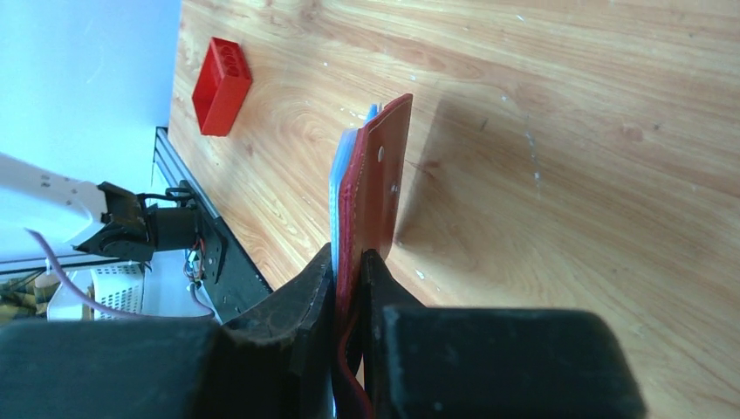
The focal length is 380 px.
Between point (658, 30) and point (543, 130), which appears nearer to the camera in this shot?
point (658, 30)

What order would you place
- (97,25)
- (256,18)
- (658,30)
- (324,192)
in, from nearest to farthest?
(658,30)
(324,192)
(256,18)
(97,25)

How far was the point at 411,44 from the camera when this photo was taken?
247 mm

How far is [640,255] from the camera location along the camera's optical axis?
0.16 metres

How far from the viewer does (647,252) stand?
0.507 feet

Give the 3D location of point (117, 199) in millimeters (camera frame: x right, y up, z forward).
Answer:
(-313, 10, 467)

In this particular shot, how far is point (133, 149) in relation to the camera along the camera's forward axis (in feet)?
2.43

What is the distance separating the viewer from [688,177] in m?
0.14

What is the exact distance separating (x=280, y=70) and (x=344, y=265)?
0.32m

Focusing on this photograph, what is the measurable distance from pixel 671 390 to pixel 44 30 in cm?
83.5

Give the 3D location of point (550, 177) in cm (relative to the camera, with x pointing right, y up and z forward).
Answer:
(9.0, 1.5, 18.3)

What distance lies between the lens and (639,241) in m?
0.16

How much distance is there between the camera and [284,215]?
1.243 feet

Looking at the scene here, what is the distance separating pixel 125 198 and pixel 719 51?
0.56 m

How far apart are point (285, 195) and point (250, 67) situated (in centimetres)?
16.6

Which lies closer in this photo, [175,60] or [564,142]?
[564,142]

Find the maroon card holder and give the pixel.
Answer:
(377, 187)

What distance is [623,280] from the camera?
0.16 metres
